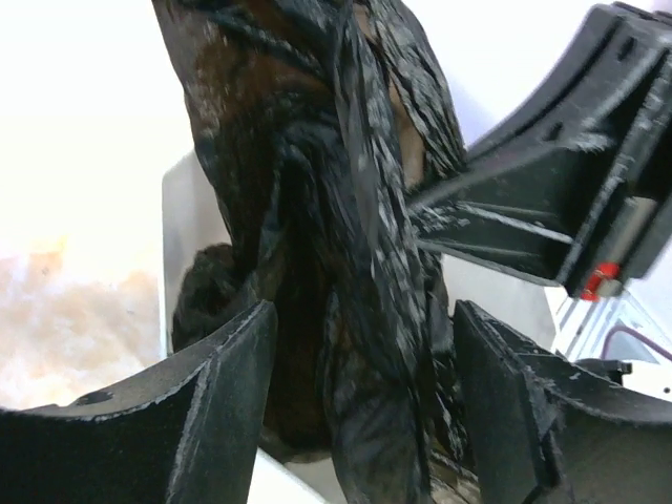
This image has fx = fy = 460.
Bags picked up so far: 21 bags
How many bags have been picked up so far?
21 bags
Estimate the real-world distance between the spot at (228,58) and the bag near (353,242). Report lengths in mm. Answer in a sentence.
The straight-line distance between the spot at (228,58) and the bag near (353,242) is 88 mm.
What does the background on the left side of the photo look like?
It is a very bright, pale surface with faint tan mottling toward the lower part.
Estimate how far from the lens the bag near (353,242) is. Report lengths in mm. Answer in a sentence.
From the viewpoint of this photo, the bag near (353,242) is 166 mm away.
Work out how far the spot at (357,109) is from the camera's viewpoint. Report lengths in mm. Answer in a sentence.
The picture puts the spot at (357,109) at a depth of 149 mm.
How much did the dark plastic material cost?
I can't tell its cost from the photo.
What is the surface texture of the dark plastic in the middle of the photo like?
It is crinkled and shiny, with many folds and creases.
